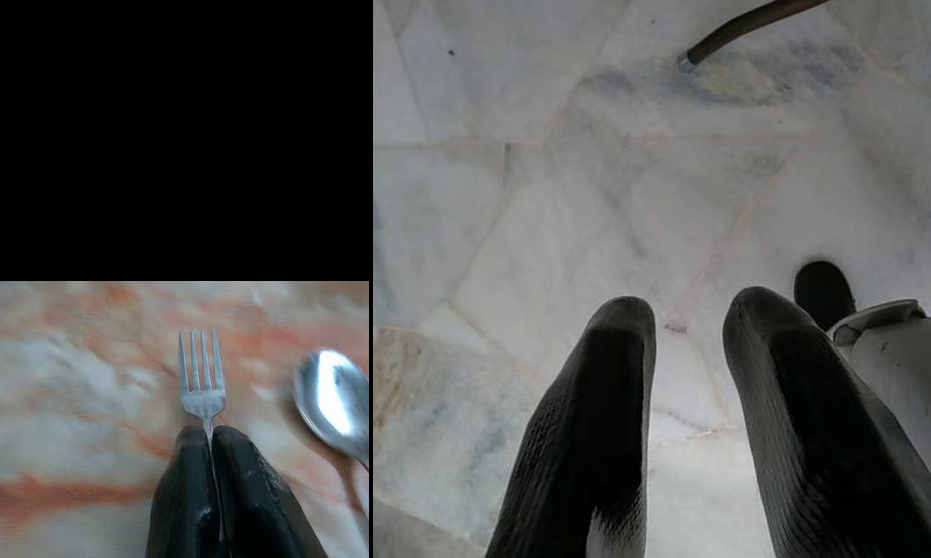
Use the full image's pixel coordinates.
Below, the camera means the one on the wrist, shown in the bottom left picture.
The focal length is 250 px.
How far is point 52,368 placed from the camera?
0.17 meters

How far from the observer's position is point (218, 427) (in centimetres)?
10.9

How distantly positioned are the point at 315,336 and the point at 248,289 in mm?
90

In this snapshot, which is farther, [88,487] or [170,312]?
[170,312]

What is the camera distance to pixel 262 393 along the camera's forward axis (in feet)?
0.45

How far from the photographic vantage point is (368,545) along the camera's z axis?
3.49 inches

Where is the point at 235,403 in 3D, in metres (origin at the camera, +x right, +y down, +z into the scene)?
(0.028, -0.009, 0.133)

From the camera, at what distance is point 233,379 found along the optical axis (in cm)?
14.5

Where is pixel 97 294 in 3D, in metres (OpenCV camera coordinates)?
(-0.086, -0.124, 0.242)

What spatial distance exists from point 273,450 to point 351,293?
0.615 feet

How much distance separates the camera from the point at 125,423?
5.19 inches

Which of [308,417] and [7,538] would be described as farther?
[308,417]

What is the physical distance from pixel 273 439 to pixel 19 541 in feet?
0.38

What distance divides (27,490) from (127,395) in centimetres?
6.9

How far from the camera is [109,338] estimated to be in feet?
0.61

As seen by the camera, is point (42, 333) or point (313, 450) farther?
point (42, 333)

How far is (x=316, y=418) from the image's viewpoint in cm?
12.1
